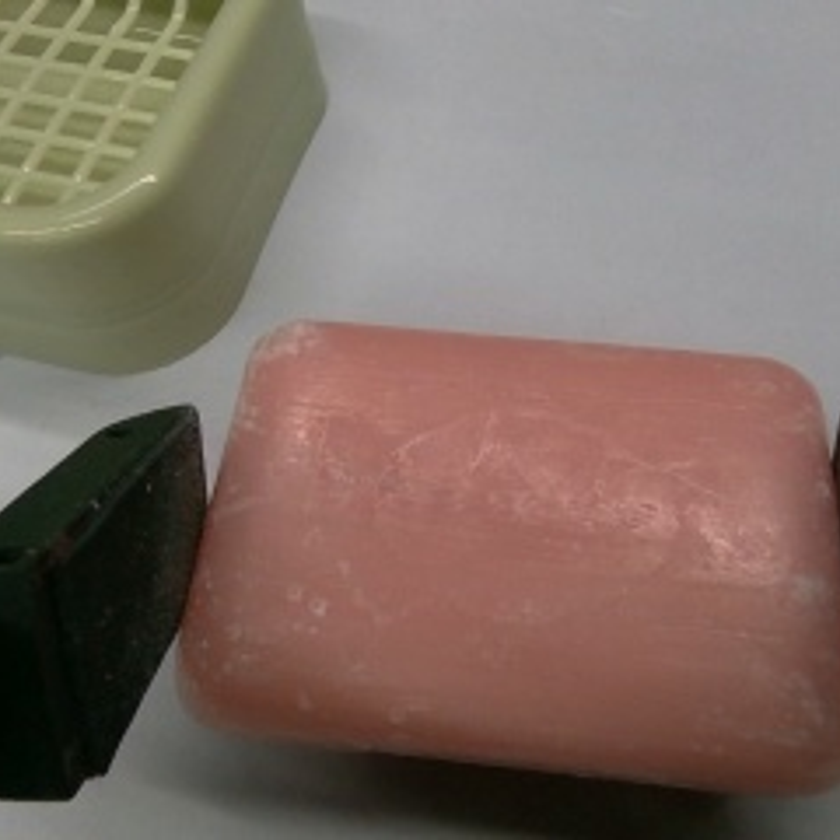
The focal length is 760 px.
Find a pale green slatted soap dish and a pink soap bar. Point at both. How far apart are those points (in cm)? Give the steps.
Pale green slatted soap dish: pixel (5, 166), depth ≈ 13.2 cm
Pink soap bar: pixel (519, 582), depth ≈ 7.7 cm
Gap across the image ≈ 10.4 cm
Depth gap = 13.2 - 7.7 = 5.5 cm
Distance = √(gap across the image² + depth gap²) = √(10.4² + 5.5²) = 11.8 cm
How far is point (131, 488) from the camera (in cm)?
7.4
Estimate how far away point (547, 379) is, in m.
0.089
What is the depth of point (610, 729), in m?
0.072
